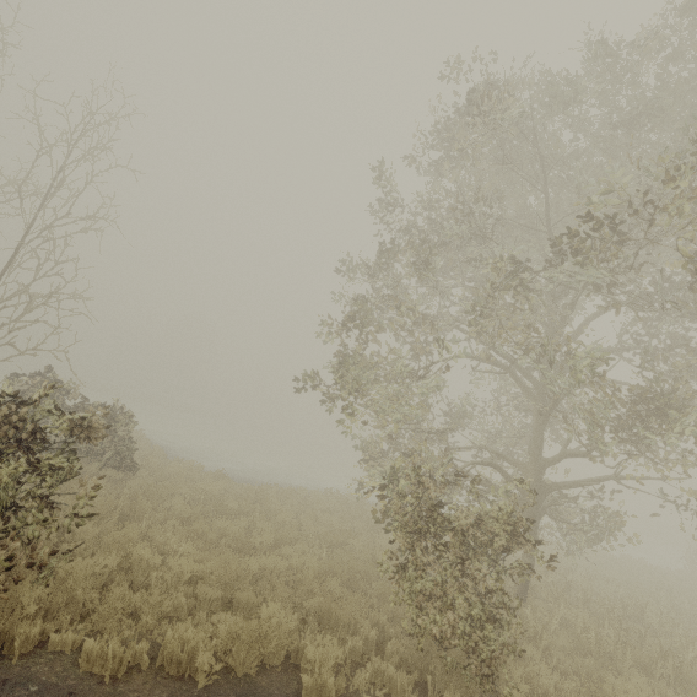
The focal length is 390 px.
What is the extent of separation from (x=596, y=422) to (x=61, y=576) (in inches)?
382

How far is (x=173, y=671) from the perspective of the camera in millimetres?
4908

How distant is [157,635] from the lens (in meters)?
5.58

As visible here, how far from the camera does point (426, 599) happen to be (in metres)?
6.21

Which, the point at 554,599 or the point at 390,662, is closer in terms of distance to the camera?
the point at 390,662

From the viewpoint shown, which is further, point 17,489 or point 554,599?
point 554,599

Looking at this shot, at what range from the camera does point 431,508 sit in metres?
6.20

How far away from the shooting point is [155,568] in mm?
6818

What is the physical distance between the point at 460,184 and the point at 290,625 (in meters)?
11.1

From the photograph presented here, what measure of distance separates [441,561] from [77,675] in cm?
475

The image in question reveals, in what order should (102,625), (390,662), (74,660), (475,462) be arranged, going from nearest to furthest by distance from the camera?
(74,660) < (102,625) < (390,662) < (475,462)

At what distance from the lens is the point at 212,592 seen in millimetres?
6434

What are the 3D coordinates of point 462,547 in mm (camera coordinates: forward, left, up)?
(6470, -1795, -3182)

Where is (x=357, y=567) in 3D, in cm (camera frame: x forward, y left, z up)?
(887, -18, -484)

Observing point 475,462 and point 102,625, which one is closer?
point 102,625

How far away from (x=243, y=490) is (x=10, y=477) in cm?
932

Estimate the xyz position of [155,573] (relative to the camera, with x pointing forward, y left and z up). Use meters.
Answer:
(6.47, 3.21, -3.71)

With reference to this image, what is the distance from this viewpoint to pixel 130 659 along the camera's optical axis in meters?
4.86

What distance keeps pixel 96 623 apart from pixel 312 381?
6617mm

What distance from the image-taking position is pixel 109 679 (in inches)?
180

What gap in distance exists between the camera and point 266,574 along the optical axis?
7.83 m

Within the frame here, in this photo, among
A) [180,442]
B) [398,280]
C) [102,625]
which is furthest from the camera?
[180,442]
